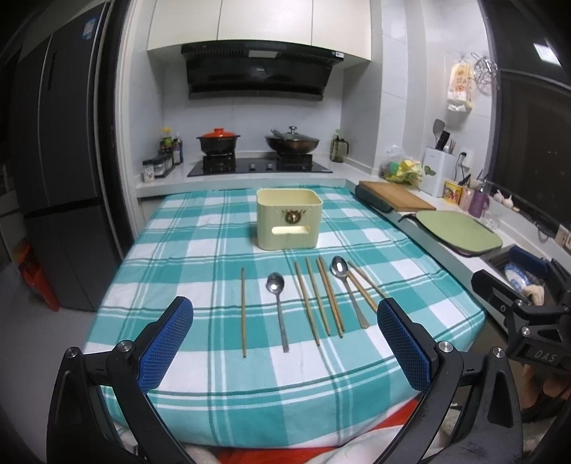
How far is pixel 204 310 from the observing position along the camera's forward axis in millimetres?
376

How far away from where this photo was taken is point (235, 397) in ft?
0.77

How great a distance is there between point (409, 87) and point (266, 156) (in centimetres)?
105.6

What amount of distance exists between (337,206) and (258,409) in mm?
759

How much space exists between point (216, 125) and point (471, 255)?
151.1cm

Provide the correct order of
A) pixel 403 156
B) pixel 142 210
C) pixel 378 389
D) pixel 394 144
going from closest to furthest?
pixel 378 389
pixel 142 210
pixel 403 156
pixel 394 144

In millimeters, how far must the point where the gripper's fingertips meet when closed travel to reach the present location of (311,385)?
220

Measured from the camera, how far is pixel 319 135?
147.2 centimetres

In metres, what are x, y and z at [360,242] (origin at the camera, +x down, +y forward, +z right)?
(0.018, 0.620, 0.225)

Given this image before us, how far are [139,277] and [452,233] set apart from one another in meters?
0.88

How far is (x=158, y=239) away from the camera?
0.58 m

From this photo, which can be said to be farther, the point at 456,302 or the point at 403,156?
the point at 403,156

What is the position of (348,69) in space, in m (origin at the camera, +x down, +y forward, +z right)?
(-1.170, 1.171, 0.456)

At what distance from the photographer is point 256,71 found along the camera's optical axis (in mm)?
1025

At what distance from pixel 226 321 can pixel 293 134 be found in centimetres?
110.9

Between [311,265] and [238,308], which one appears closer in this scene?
[238,308]

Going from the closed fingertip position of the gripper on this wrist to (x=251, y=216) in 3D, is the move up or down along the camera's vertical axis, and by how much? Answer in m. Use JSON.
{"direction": "up", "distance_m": 0.102}

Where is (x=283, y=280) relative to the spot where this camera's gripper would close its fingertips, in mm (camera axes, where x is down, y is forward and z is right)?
(54, 311, 1)

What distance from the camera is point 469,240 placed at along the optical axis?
50.9 centimetres

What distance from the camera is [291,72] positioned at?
3.496 feet

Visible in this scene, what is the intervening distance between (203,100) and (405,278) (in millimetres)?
1474

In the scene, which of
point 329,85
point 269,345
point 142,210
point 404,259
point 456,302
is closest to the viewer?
point 269,345

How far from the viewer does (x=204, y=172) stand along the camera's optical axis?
1.01m

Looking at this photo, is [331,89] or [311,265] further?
[331,89]

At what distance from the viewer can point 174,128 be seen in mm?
1221

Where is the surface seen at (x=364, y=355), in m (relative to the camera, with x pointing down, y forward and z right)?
(0.191, 0.301, 0.131)

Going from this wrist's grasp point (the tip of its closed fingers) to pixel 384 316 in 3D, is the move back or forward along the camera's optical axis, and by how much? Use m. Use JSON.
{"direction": "back", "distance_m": 0.032}
